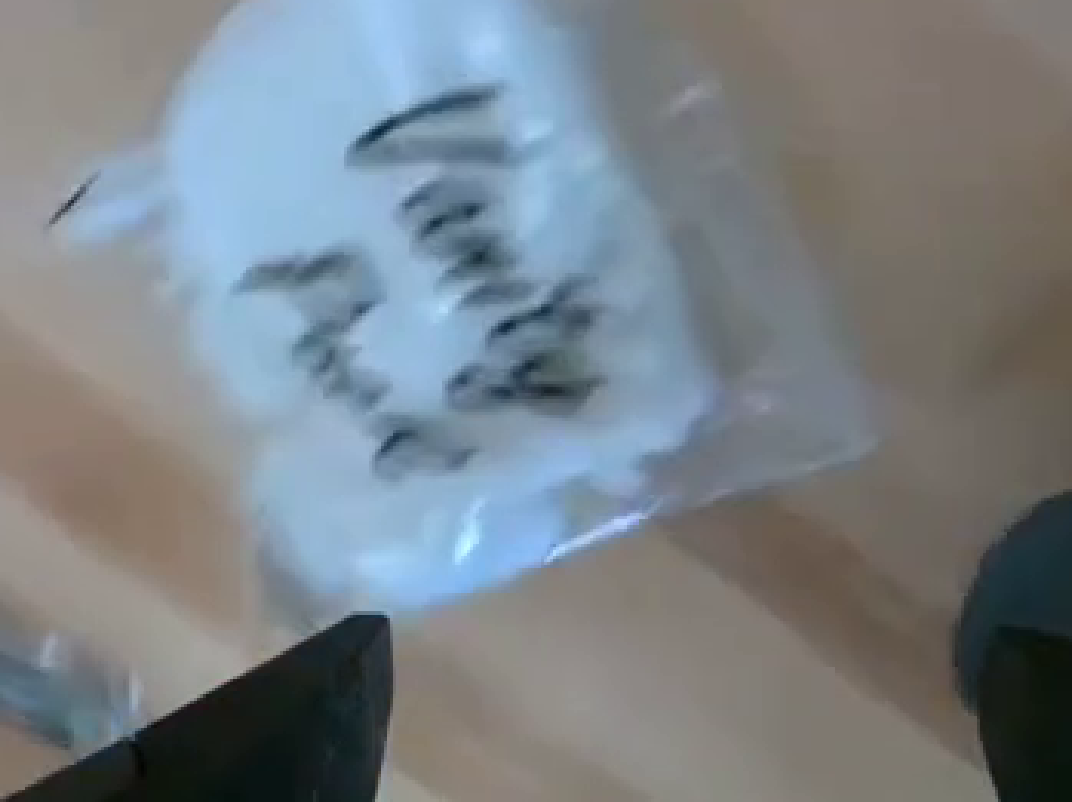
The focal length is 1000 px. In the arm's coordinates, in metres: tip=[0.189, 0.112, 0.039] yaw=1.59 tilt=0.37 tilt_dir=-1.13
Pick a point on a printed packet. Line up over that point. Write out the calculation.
Printed packet: at (453, 311)
Where the gripper would land: (772, 453)
Error right in the image ≈ -0.037 m
Error up in the image ≈ 0.028 m
Image right, in the arm's axes = (cos(yaw), sin(yaw)) = (cos(1.59), sin(1.59)) = (-0.019, 1.000)
Image up, in the arm's axes = (-sin(yaw), cos(yaw)) = (-1.000, -0.019)
Move = error right * image right + error up * image up = -0.037 * (-0.019, 1.000) + 0.028 * (-1.000, -0.019) = (-0.027, -0.038) m
Goal = tip + move = (0.189, 0.112) + (-0.027, -0.038) = (0.162, 0.074) m
Distance to move = sqrt((-0.027)^2 + (-0.038)^2) = 0.047 m
Already lined up (within 0.02 m)? 0.047 >= 0.02, so no
